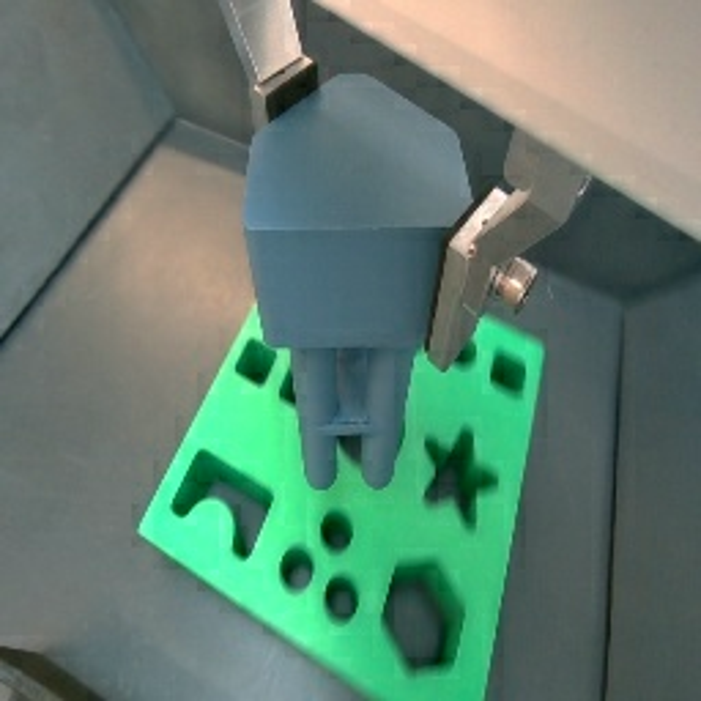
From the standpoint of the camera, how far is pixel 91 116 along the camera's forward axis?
454 mm

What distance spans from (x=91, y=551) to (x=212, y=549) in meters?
0.11

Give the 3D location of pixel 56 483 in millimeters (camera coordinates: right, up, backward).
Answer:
(-228, -80, -337)

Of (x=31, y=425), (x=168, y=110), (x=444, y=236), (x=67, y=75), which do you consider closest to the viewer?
(x=444, y=236)

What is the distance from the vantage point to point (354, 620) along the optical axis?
261 mm

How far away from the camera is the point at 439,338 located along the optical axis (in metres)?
0.13

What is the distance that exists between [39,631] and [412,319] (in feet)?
1.06

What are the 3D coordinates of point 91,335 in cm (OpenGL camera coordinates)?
(-23.3, 1.0, -39.4)

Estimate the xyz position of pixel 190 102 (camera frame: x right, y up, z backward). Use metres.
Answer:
(-0.180, 0.220, -0.502)

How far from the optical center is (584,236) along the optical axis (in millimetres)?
401

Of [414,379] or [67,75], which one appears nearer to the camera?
[414,379]

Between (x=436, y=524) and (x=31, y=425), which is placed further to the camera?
(x=31, y=425)

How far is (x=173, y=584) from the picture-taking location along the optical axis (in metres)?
0.31

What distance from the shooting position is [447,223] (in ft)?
0.37

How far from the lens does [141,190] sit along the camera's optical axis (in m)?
0.47

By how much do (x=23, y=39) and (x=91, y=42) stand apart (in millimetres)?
64

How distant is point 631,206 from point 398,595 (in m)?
0.31

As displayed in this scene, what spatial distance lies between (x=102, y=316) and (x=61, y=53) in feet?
0.71

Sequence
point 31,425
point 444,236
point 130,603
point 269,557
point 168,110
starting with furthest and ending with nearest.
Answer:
point 168,110, point 31,425, point 130,603, point 269,557, point 444,236

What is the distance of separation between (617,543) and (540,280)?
19.9cm

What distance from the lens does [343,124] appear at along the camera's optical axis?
13.0 cm

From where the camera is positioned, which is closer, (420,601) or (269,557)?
(269,557)

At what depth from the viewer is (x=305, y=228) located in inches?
4.37
